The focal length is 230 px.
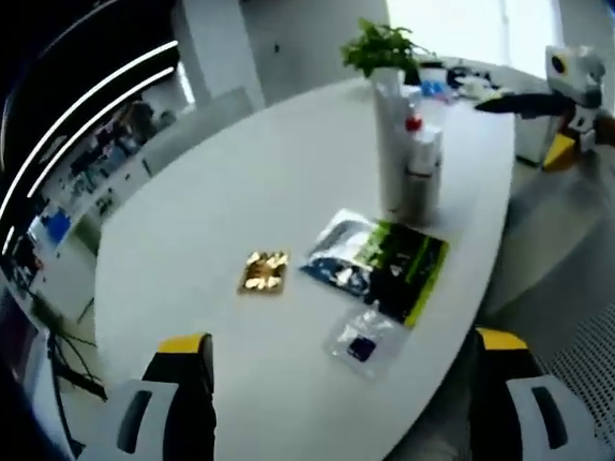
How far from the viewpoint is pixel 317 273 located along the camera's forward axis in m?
0.263

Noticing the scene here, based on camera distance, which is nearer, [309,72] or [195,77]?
[195,77]

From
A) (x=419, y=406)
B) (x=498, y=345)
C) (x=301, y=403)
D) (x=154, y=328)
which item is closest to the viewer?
(x=498, y=345)

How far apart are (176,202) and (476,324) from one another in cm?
67.1

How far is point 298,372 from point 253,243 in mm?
199

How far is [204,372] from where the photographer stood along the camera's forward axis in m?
0.076

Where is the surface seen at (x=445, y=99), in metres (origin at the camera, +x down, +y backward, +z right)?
(-0.523, -0.656, 0.515)

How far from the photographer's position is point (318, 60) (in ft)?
7.318

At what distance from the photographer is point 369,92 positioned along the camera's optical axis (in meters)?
0.902

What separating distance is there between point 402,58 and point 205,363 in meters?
1.098

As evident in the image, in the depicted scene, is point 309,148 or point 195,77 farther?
point 195,77

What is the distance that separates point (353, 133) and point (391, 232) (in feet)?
1.201

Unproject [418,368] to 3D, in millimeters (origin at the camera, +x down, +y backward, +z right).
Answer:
(124, -158, 96)

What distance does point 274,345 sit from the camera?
0.703 ft

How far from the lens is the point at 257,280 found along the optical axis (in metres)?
0.283

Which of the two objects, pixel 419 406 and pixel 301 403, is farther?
pixel 301 403

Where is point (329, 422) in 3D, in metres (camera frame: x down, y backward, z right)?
(0.167, -0.145, 0.013)

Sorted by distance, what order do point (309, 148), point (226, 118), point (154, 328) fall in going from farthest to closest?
point (226, 118), point (309, 148), point (154, 328)

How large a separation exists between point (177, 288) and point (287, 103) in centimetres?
106.9

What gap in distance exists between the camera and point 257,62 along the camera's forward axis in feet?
8.813

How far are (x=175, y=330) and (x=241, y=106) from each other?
6.427ft

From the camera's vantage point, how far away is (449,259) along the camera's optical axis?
0.225 metres

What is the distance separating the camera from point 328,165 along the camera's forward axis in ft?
1.452
